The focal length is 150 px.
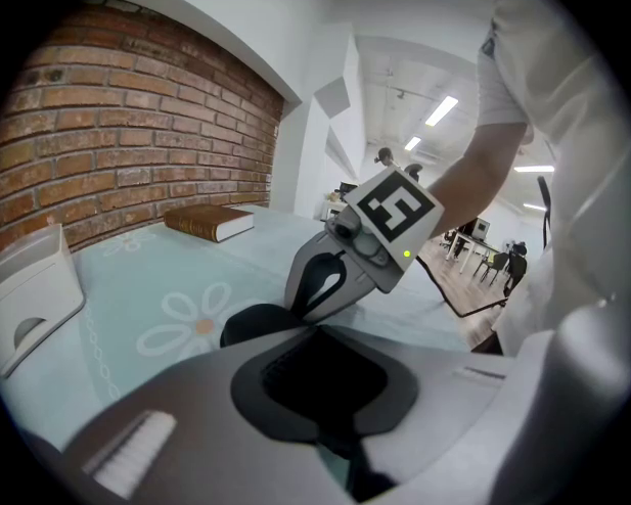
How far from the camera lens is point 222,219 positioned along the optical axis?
343 mm

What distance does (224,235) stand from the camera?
1.114ft

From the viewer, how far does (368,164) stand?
4.897m

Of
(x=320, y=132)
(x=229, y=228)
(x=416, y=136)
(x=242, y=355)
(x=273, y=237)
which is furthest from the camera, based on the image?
(x=416, y=136)

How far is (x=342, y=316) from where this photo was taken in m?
0.207

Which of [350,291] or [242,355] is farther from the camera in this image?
[350,291]

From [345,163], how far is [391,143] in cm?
360.9

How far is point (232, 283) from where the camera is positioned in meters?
0.220

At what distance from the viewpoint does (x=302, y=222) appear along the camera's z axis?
622 mm

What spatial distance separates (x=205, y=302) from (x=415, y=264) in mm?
536

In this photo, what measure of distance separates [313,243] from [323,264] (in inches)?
1.15

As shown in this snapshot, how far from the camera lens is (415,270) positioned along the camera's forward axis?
1.298ft

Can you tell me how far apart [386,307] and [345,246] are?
0.487ft

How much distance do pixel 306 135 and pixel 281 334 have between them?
107.0 centimetres

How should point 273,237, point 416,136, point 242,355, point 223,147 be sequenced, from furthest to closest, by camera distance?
point 416,136 > point 223,147 > point 273,237 > point 242,355

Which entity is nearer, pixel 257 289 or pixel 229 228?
pixel 257 289

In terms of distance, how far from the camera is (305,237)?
1.524ft

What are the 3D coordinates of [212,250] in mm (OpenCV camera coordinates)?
(-220, -3, 291)

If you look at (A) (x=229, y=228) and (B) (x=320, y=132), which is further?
(B) (x=320, y=132)

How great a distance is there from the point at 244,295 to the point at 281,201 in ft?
2.993

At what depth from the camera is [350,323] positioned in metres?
0.197

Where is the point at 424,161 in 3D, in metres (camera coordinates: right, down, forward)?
(4.012, -3.340, 4.457)

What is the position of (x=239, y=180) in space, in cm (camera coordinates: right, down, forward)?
(-40.0, -38.3, 72.1)
